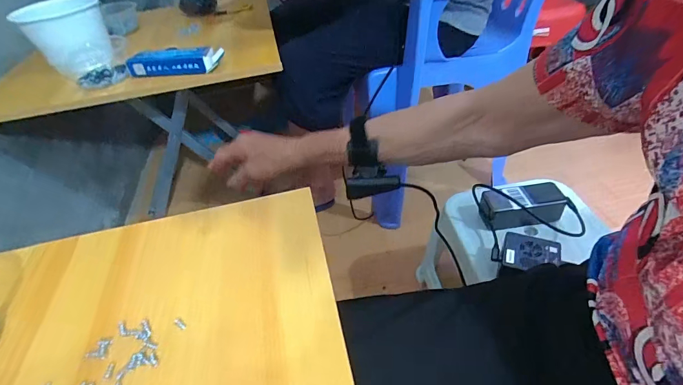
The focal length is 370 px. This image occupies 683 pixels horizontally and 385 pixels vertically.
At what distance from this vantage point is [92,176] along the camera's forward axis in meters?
0.98

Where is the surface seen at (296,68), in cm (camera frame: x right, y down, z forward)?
(-9.5, -26.1, 77.1)

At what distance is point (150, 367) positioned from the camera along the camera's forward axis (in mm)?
271

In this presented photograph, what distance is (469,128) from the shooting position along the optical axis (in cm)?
37.8

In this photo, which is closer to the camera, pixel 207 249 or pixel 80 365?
pixel 80 365

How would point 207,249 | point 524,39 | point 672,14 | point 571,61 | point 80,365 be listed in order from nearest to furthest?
point 672,14 < point 571,61 < point 80,365 < point 207,249 < point 524,39

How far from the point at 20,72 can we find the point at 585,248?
1009mm

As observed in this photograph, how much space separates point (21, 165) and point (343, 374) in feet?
2.65

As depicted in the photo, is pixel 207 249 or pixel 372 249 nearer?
pixel 207 249

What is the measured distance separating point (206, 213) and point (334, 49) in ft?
1.66

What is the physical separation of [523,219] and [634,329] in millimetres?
402

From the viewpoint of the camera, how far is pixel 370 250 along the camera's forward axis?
0.95 metres

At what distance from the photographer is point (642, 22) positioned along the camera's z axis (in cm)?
20.7

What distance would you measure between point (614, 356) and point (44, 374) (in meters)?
0.41

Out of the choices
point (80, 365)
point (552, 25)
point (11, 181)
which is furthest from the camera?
point (552, 25)

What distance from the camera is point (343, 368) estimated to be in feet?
0.88

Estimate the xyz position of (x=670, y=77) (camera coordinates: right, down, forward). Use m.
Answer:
(0.173, -0.061, 0.193)

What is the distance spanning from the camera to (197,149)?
950mm

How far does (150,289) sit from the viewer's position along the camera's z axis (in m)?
0.33

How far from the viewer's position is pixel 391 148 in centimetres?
41.5

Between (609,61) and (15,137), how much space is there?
0.96 m

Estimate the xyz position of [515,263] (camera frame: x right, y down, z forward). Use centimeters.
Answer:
(24.4, 10.0, 51.4)

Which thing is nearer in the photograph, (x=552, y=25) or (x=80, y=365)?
(x=80, y=365)
